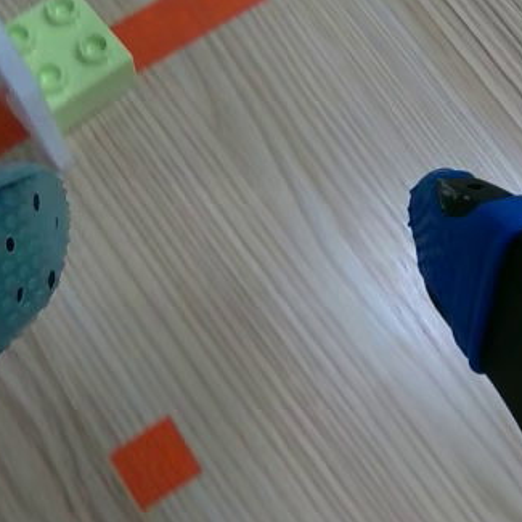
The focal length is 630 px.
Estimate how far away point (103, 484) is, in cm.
17.9
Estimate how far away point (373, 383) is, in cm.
19.5
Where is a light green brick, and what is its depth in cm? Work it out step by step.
Location: (82, 66)
Opposite edges: (38, 5), (103, 104)
Apparent size = sqrt((103 - 38)^2 + (104 - 5)^2) = 118 px
Actual size ≈ 3.6 cm
Depth = focal length * actual size / apparent size = 630 * 3.6 / 118 = 19.2 cm
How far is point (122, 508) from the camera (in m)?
0.18
